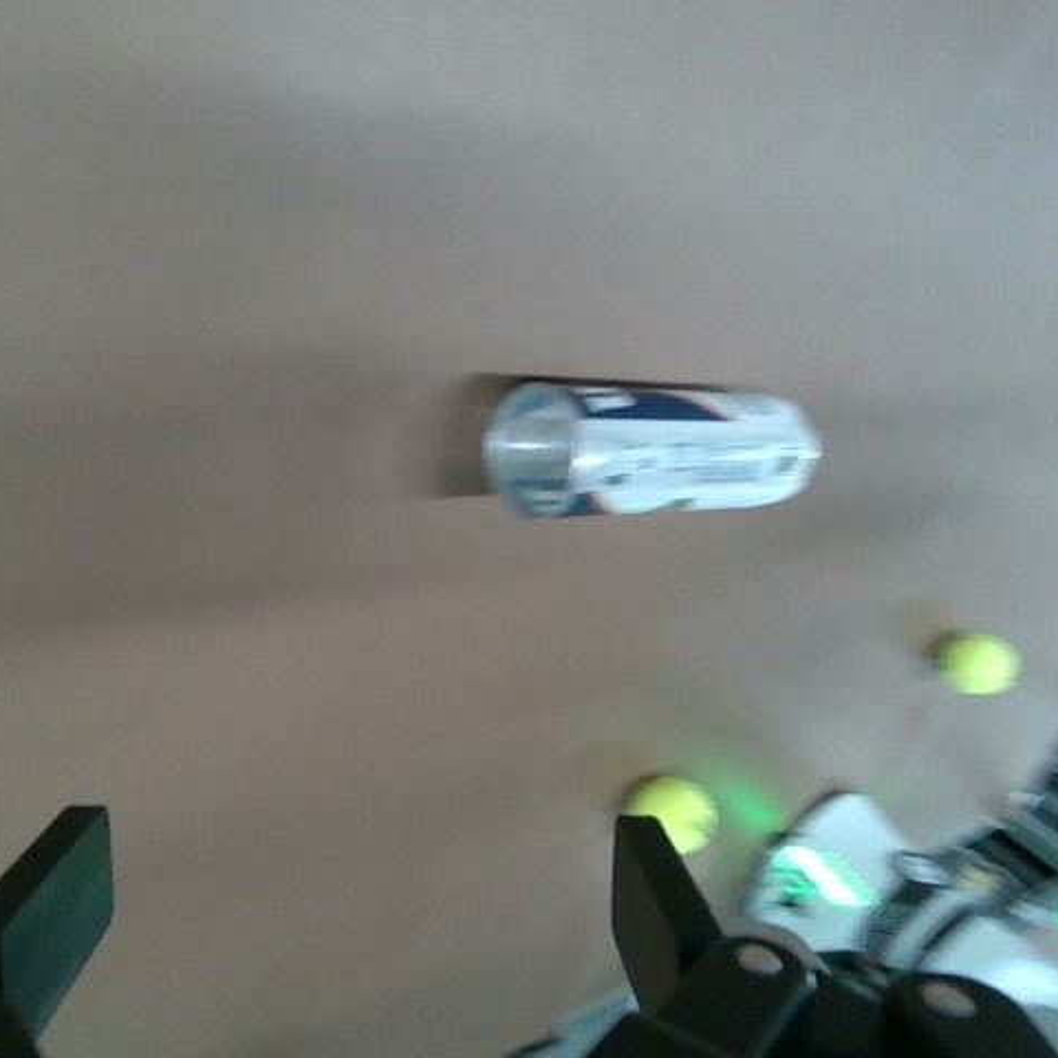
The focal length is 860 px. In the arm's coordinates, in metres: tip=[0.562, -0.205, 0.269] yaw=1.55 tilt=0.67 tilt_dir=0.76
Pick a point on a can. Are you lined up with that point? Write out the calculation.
Can: at (569, 450)
Going straight down, the gripper lands at: (79, 401)
Error right in the picture ≈ 0.227 m
Error up in the picture ≈ -0.057 m
Picture right, in the arm's axes = (cos(yaw), sin(yaw)) = (cos(1.55), sin(1.55)) = (0.021, 1.000)
Picture up, in the arm's axes = (-sin(yaw), cos(yaw)) = (-1.000, 0.021)
Move = error right × picture right + error up × picture up = 0.227 × (0.021, 1.000) + (-0.057) × (-1.000, 0.021) = (0.062, 0.226) m
New position = tip + move = (0.562, -0.205) + (0.062, 0.226) = (0.624, 0.021) m
Length of the move = √(0.062² + 0.226²) = 0.234 m
Lined up (within 0.02 m)? 0.234 ≥ 0.02, so no
